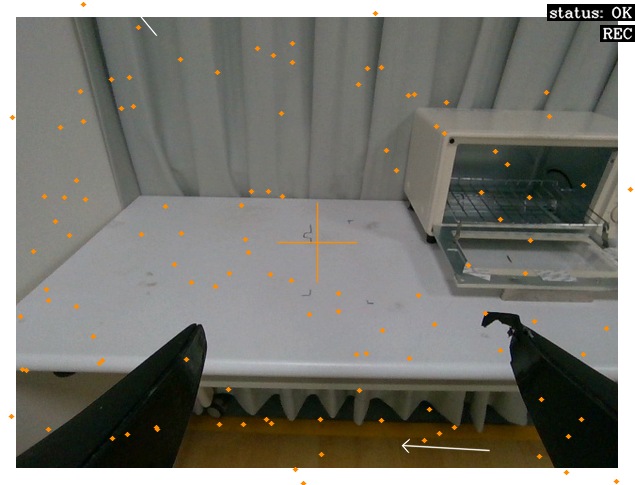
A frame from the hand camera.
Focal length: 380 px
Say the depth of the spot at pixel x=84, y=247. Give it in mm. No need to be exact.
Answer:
640 millimeters
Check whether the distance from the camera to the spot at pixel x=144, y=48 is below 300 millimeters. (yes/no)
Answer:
No
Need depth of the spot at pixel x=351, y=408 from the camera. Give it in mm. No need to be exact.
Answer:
974 millimeters
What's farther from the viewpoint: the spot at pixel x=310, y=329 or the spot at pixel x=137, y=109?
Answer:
The spot at pixel x=137, y=109
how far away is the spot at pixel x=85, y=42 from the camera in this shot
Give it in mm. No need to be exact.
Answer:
637 millimeters
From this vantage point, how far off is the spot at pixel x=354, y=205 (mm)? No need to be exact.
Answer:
819 millimeters
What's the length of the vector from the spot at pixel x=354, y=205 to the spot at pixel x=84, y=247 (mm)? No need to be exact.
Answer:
521 millimeters
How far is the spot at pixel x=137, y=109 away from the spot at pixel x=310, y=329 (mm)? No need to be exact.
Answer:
552 millimeters
